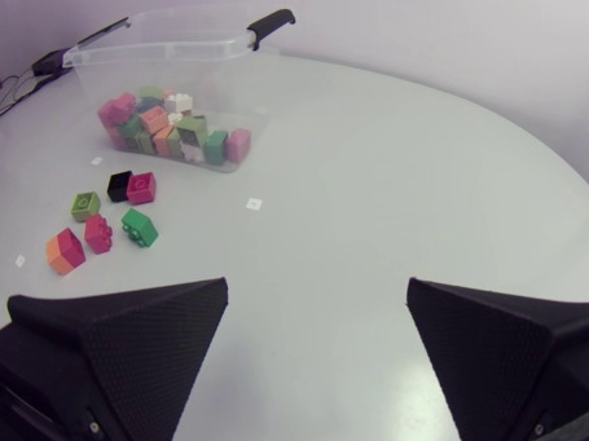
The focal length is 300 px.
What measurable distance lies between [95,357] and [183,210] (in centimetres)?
30.0

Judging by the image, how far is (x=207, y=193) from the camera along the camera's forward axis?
0.346m

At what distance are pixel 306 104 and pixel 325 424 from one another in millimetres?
463

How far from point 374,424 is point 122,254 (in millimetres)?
301

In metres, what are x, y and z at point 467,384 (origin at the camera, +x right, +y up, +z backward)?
(0.049, -0.049, -0.065)

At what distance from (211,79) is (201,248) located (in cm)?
16.9

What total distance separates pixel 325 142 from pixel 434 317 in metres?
0.353

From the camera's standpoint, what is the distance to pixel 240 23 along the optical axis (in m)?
0.343

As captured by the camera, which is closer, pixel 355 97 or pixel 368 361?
pixel 368 361

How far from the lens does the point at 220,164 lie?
35.7cm

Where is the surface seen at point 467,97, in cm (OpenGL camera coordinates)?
(40.3, 29.0, -56.2)

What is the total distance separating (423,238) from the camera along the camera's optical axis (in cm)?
31.1

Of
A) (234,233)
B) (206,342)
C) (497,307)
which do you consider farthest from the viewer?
(234,233)

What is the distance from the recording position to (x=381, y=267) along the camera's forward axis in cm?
28.8

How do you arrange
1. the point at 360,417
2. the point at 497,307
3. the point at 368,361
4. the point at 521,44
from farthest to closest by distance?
the point at 521,44 > the point at 368,361 > the point at 360,417 > the point at 497,307

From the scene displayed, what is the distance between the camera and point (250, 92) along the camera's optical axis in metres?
0.305

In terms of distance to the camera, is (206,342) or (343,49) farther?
(343,49)

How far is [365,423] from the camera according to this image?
19.4 cm

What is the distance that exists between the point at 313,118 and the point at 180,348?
42.8 cm

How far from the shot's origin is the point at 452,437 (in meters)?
0.177

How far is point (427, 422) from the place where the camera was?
0.190 metres

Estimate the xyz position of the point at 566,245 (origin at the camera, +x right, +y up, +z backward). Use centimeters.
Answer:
(40.6, -4.3, -30.1)

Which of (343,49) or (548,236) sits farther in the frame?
(343,49)
